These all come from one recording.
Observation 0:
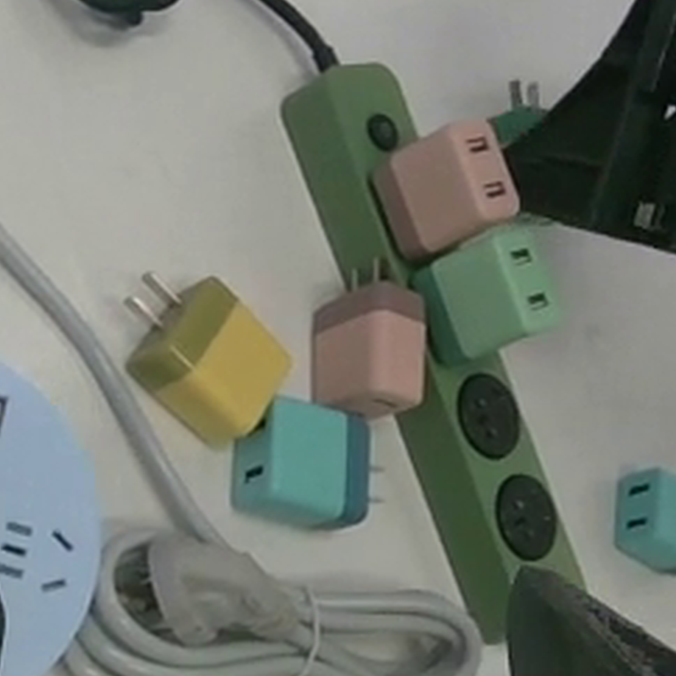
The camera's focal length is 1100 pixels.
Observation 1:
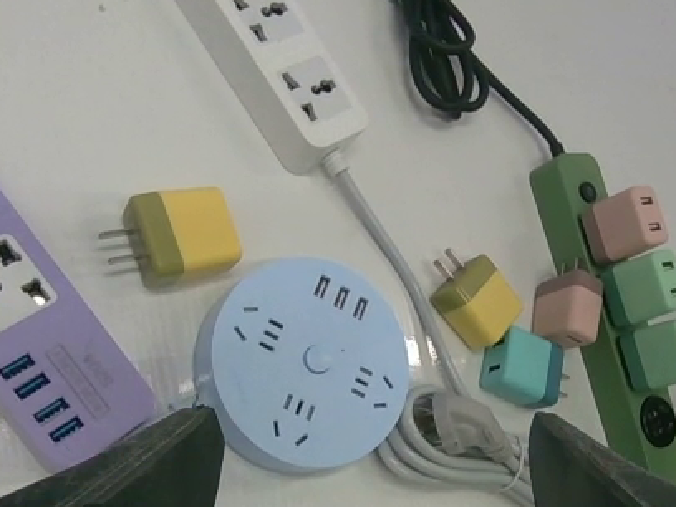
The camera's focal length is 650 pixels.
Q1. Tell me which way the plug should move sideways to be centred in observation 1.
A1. left

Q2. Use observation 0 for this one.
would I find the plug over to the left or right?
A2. left

